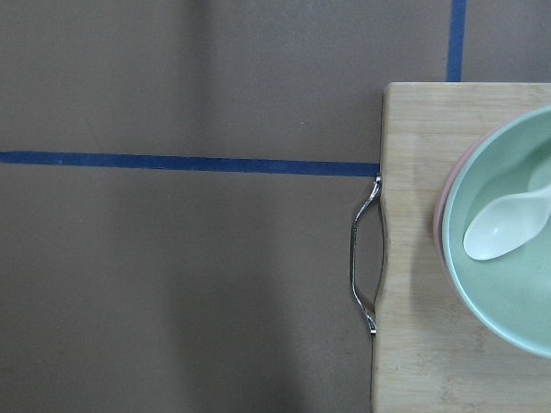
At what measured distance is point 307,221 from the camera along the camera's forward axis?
31.7 cm

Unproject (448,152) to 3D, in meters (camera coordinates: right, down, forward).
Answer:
(0.118, -0.037, 0.291)

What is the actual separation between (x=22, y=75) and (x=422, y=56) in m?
0.30

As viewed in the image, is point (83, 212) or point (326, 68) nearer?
point (326, 68)

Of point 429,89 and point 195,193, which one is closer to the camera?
point 429,89

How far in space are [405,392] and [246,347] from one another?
0.396 ft

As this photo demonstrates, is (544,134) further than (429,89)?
No

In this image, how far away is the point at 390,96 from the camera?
0.29 metres

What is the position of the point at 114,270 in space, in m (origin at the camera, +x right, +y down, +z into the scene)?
(-0.125, 0.049, 0.331)

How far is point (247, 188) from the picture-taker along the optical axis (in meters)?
0.32

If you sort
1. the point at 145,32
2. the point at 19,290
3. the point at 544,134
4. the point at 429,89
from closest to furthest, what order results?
the point at 544,134, the point at 429,89, the point at 145,32, the point at 19,290

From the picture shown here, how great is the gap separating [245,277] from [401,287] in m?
0.11

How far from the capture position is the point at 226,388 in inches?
13.04

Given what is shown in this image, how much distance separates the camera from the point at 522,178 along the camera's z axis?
0.889ft

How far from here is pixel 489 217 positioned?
0.858 ft

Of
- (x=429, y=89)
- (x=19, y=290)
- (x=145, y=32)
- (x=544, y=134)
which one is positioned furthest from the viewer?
(x=19, y=290)

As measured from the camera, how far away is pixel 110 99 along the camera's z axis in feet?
1.06

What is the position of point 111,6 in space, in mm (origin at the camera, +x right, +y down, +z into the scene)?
(-121, -148, 317)

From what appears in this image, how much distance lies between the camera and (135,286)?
331mm

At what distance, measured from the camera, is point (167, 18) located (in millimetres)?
314

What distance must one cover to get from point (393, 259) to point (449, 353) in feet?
0.26

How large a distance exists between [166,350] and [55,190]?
0.15 m

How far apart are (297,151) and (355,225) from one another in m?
0.07
